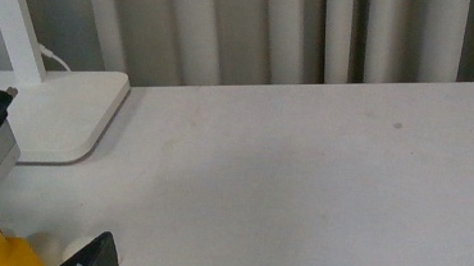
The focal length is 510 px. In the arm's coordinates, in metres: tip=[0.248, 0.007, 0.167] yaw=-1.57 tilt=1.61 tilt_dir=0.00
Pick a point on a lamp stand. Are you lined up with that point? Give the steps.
Lamp stand: pixel (69, 118)
Where the gripper would land if it went straight down: below the picture
Offset right in the picture ≈ -0.201 m
Offset up in the picture ≈ 0.342 m
Picture right, in the arm's axes = (cos(yaw), sin(yaw)) = (cos(-1.57), sin(-1.57)) = (0.001, -1.000)
Picture up, in the arm's axes = (-sin(yaw), cos(yaw)) = (1.000, 0.001)
Move = offset right × picture right + offset up × picture up = -0.201 × (0.001, -1.000) + 0.342 × (1.000, 0.001) = (0.342, 0.201) m
New position = tip + move = (0.248, 0.007) + (0.342, 0.201) = (0.590, 0.208) m
Length of the move = √(0.342² + 0.201²) = 0.397 m
Lined up (within 0.02 m)? 0.397 ≥ 0.02, so no
